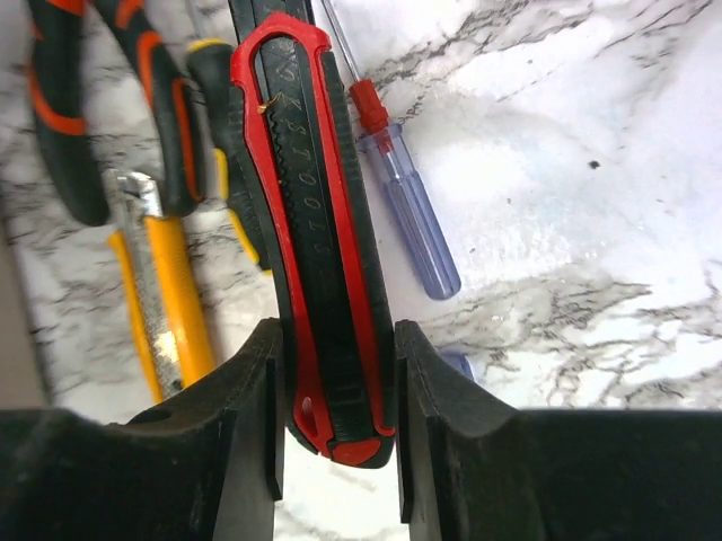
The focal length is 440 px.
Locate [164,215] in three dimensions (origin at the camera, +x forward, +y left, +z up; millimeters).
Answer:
(170, 77, 22)

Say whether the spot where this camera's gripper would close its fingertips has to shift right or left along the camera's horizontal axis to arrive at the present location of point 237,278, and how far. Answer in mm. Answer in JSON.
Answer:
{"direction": "left", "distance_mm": 48}

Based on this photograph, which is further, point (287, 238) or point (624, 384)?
point (624, 384)

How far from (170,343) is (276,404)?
0.099 metres

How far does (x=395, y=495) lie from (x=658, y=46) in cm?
22.0

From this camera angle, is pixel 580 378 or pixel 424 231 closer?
pixel 424 231

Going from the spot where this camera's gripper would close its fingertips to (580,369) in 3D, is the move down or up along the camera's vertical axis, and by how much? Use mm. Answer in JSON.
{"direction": "down", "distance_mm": 23}

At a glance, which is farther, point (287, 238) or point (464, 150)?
point (464, 150)

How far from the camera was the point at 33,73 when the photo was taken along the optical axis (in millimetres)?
154

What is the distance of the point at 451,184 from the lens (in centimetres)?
17.3

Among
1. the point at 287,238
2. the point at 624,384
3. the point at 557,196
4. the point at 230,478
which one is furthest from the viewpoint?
the point at 624,384

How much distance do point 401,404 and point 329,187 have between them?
6.2cm

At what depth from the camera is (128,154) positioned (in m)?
0.177

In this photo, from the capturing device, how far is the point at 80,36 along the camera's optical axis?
6.29 inches

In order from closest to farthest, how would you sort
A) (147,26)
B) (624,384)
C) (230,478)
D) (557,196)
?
(230,478), (147,26), (557,196), (624,384)

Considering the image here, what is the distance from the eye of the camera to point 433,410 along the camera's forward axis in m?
0.074

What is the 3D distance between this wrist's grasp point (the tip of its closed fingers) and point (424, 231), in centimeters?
5.0

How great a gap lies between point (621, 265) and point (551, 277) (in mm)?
28

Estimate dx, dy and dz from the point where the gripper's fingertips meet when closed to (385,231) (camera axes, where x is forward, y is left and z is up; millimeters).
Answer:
(30, -15, 36)

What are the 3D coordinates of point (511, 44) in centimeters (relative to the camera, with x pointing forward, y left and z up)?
(15.7, -5.3, 8.2)

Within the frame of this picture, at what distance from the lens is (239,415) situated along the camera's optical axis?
3.00 inches

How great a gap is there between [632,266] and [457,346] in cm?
7.8

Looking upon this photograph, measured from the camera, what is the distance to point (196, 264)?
189mm

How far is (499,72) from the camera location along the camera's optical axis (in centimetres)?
16.0

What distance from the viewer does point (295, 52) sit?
11.7 cm

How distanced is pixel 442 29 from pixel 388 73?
24 mm

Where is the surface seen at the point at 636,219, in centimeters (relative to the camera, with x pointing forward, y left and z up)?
(17.2, -10.7, 2.1)
